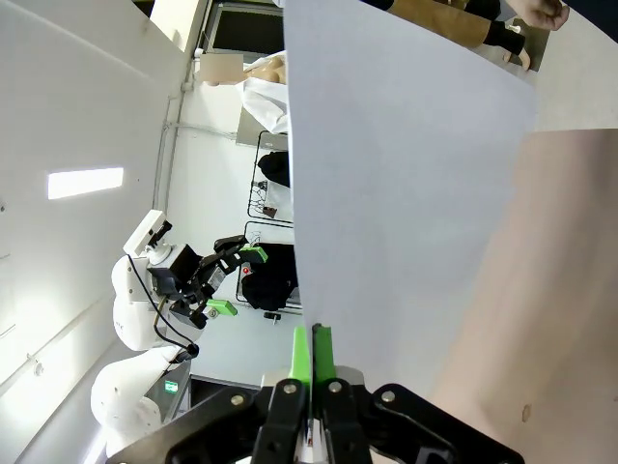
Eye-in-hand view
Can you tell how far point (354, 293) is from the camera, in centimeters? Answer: 15.3
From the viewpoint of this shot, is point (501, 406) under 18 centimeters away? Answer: No.
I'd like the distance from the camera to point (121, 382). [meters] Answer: 0.635
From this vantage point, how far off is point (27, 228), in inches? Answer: 67.8
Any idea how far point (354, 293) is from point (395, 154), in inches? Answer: 2.5
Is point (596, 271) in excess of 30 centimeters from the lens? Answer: No.
